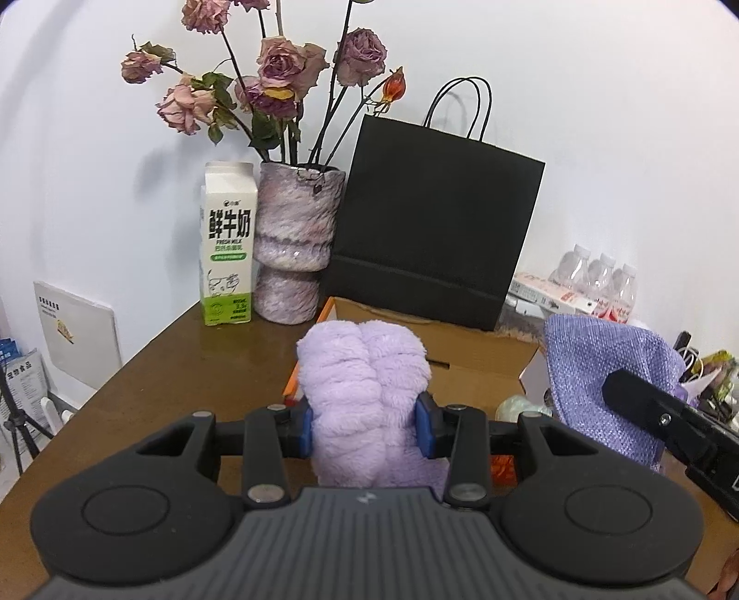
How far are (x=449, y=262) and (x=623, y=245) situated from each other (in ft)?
1.247

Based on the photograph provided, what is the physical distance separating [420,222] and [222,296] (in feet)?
0.958

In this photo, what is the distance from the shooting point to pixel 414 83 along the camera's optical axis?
1.495 ft

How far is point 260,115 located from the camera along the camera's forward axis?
39.0 cm

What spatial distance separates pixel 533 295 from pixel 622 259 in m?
0.259

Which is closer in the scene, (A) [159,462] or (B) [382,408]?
(A) [159,462]

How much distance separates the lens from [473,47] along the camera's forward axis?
41.6 cm

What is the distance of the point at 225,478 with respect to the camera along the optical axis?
25.3cm

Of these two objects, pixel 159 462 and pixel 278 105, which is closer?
pixel 159 462

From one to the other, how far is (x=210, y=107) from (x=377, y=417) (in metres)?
0.390

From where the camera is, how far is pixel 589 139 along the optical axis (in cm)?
44.8

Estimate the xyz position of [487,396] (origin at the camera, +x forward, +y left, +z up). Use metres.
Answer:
(0.448, -0.165, -0.123)

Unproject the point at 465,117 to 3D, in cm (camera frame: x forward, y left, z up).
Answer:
(46.9, -15.5, 30.2)

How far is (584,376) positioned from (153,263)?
754mm

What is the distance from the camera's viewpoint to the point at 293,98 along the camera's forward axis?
31.9 cm

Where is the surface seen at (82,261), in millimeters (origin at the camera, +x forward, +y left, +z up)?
(649, 730, 118)

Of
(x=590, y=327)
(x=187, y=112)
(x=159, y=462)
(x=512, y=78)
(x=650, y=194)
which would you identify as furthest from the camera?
(x=650, y=194)

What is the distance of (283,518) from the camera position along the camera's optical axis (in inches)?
2.03

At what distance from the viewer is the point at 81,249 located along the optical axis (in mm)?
634

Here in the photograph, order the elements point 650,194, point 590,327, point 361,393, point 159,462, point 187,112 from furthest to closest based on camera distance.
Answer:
point 650,194 → point 187,112 → point 590,327 → point 361,393 → point 159,462

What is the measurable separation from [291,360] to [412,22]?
55.5cm

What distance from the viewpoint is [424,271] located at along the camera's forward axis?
462 millimetres

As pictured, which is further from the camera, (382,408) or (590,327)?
(590,327)
